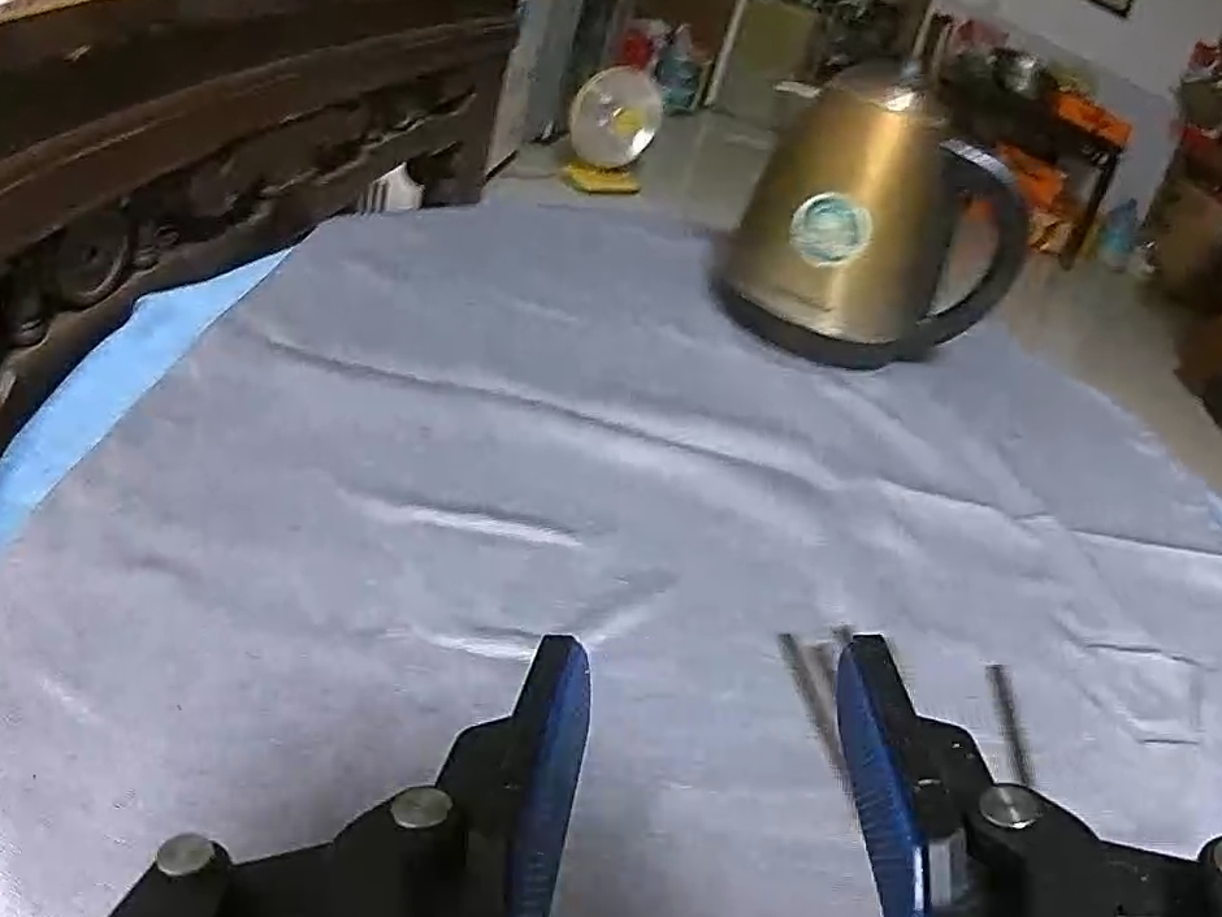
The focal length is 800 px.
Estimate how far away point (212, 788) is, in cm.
20.7
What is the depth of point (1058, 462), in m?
0.569
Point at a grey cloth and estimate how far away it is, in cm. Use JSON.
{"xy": [472, 432], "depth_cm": 39.8}
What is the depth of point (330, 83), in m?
0.534
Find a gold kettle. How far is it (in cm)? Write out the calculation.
Position in the image: (833, 262)
Endpoints: (777, 144), (957, 334)
Size in pixels = √((957 - 777)² + (334 - 144)²) = 262 px
True size ≈ 19.9 cm
Distance = focal length · true size / size in pixels = 800 · 19.9 / 262 = 60.8 cm
